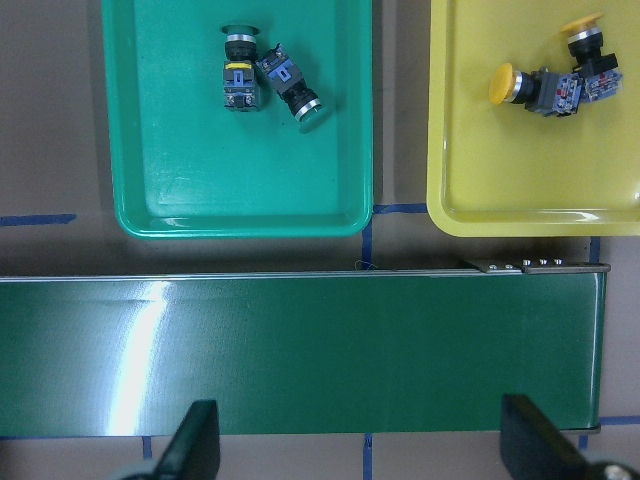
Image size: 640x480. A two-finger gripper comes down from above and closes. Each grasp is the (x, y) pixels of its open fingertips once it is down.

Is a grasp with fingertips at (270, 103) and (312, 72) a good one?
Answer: Yes

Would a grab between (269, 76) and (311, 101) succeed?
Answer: No

